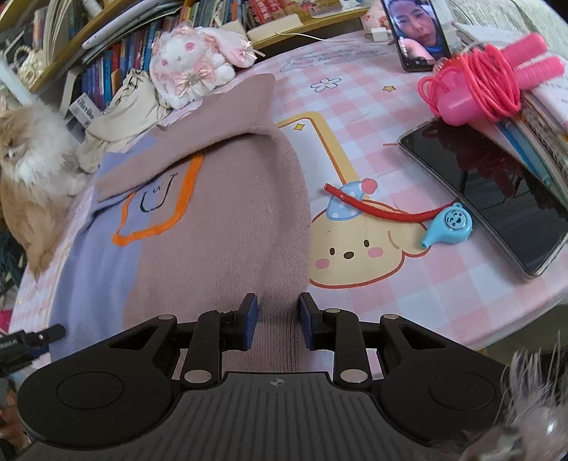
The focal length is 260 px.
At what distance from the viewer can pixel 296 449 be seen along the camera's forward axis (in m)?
0.04

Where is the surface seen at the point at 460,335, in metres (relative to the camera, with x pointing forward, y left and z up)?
(0.117, -0.106, -0.056)

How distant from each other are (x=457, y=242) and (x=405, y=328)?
0.333ft

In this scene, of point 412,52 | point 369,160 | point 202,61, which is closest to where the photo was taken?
point 369,160

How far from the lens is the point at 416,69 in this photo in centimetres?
26.2

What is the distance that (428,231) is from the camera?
0.15 meters

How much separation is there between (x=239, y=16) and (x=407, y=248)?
620 millimetres

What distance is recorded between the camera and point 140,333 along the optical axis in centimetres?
7.7

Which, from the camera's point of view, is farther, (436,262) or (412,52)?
(412,52)

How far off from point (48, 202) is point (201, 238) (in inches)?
20.46

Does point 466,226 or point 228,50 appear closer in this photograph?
point 466,226

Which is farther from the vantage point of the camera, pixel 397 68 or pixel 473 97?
pixel 397 68

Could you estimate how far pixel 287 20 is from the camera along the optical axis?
1.476 ft

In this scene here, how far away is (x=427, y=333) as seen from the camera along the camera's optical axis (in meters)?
0.07

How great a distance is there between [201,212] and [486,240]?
24.2 centimetres

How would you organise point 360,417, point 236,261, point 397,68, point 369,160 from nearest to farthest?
point 360,417 < point 236,261 < point 369,160 < point 397,68

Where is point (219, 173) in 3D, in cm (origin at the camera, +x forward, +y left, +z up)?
(27.5, 5.9, 6.9)

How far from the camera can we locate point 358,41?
15.27 inches

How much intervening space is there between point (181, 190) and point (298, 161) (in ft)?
0.49

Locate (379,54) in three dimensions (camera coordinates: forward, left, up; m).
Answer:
(0.329, -0.169, 0.295)

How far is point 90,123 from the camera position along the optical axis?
0.57m

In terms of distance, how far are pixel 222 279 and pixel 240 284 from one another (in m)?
0.02

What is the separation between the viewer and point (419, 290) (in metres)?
0.14
